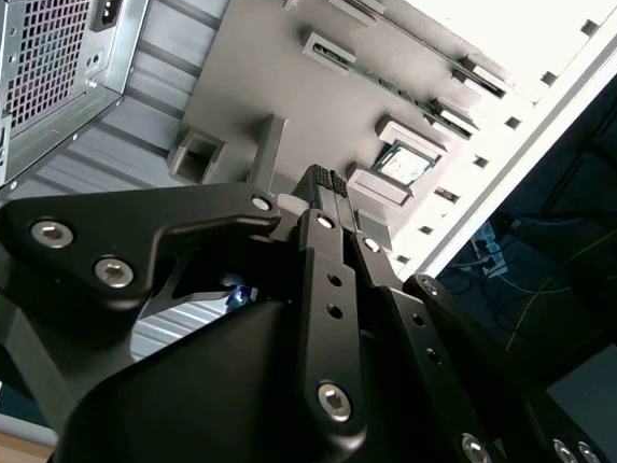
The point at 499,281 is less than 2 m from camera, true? yes
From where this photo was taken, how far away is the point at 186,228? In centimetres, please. ~9.1 cm
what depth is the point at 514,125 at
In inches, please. ~13.9 in
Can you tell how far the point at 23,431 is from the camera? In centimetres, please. ~102.6 cm
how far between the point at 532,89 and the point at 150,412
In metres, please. ~0.365 m
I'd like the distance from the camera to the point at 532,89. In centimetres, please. ~33.4 cm
